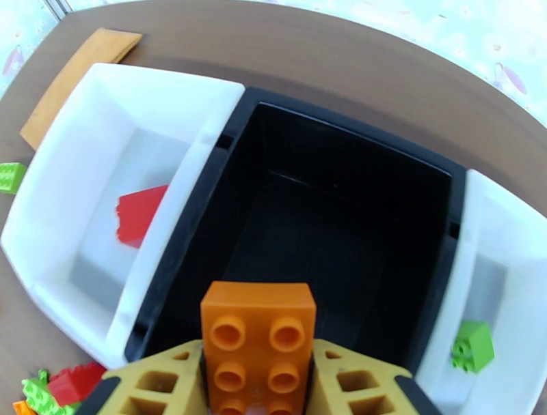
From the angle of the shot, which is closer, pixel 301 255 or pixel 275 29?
pixel 301 255

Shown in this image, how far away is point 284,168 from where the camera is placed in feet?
0.602

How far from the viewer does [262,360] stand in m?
0.072

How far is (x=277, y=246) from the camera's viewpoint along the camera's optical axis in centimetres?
18.5

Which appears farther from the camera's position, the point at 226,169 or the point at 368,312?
the point at 368,312

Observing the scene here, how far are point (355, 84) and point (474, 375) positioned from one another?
10.44 inches

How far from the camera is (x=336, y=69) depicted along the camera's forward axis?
22.6cm

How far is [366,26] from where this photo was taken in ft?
0.793

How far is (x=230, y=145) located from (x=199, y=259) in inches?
2.15

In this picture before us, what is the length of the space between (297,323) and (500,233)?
0.494 feet

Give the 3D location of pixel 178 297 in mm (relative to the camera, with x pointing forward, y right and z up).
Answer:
(121, -38, -38)

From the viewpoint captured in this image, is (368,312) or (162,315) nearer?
(162,315)

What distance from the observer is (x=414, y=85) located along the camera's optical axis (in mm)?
217

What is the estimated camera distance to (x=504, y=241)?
13.2cm

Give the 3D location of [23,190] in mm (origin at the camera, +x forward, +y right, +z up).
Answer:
(132, -154, 13)

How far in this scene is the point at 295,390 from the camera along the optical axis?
73 millimetres

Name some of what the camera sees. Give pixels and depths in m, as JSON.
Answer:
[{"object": "orange brick", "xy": [258, 327], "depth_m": 0.072}, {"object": "black bin", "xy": [328, 224], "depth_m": 0.187}]

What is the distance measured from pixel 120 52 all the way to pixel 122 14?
0.131 meters
